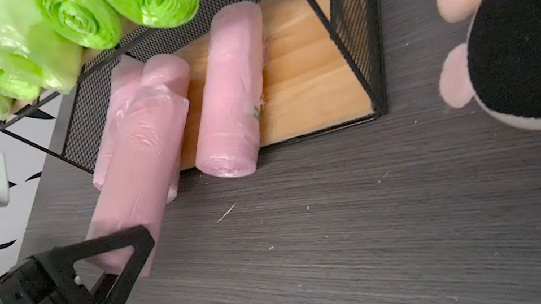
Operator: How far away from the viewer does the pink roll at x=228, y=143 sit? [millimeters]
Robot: 299 millimeters
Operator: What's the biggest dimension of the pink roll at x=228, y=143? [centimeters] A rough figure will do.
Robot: 14 centimeters
